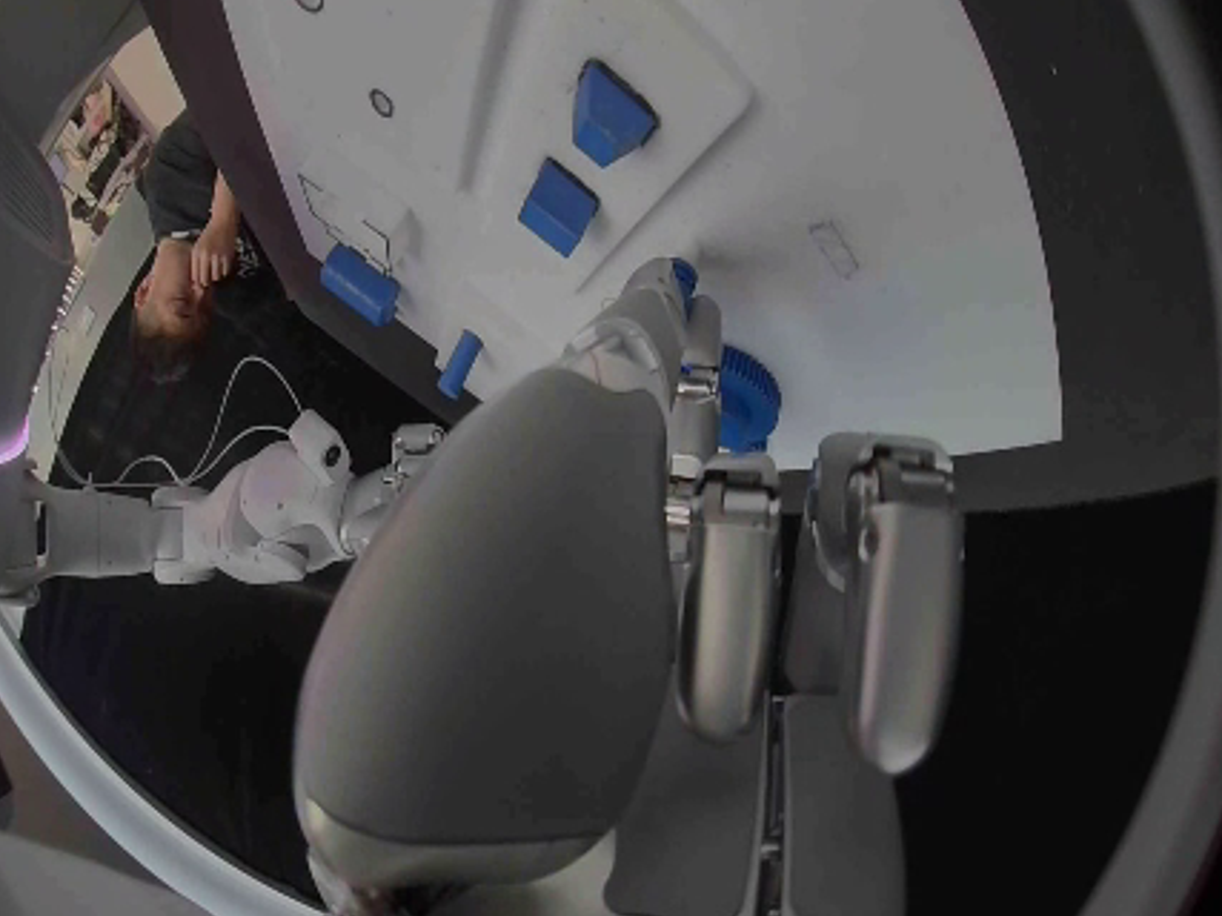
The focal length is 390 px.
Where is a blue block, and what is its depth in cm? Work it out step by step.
Position in the image: (613, 118)
Opposite edges: (578, 90), (634, 147)
Size in the image = √((634 − 578)² + (147 − 90)²) = 80 px
Real size ≈ 1.9 cm
Depth = focal length × real size / size in the image = 390 × 1.9 / 80 = 9.3 cm
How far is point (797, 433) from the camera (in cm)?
18.0
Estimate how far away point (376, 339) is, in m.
0.484
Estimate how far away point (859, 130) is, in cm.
6.9
